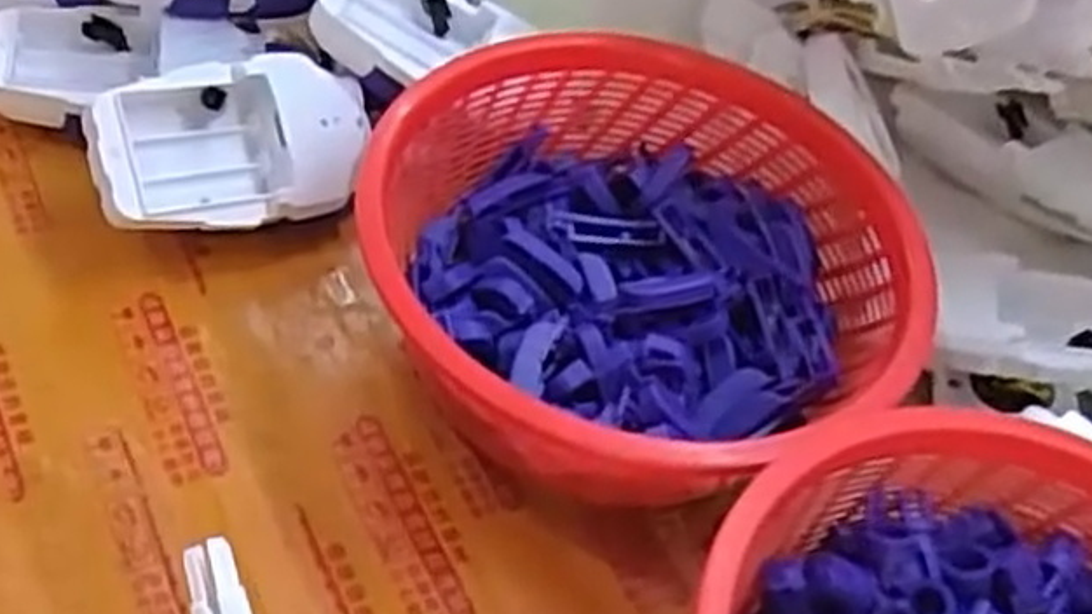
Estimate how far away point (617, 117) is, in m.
0.391
